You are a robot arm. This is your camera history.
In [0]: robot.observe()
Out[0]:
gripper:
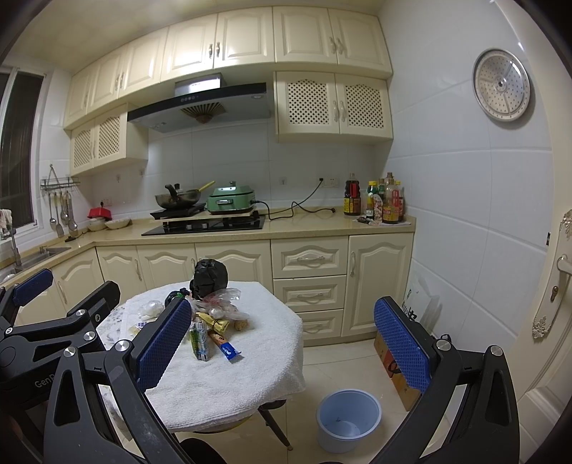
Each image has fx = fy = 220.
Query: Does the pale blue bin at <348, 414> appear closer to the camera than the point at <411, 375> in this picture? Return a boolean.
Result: false
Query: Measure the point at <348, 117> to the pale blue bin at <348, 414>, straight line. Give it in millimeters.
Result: Best guess: 1533 mm.
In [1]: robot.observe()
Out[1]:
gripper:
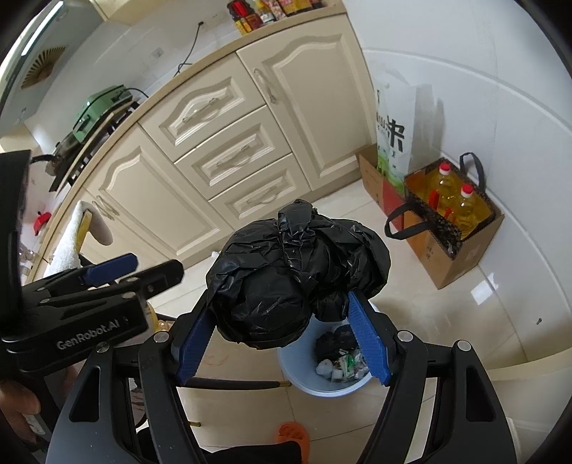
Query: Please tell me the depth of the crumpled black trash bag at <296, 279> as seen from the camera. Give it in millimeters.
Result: It's about 105 mm away.
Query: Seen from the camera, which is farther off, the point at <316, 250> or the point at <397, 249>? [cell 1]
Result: The point at <397, 249>, I'd say.
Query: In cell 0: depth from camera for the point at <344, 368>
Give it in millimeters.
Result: Around 1040 mm.
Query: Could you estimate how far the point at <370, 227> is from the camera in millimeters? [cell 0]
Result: About 1043 mm from the camera.
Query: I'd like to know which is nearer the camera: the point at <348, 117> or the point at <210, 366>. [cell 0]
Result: I'd say the point at <210, 366>.
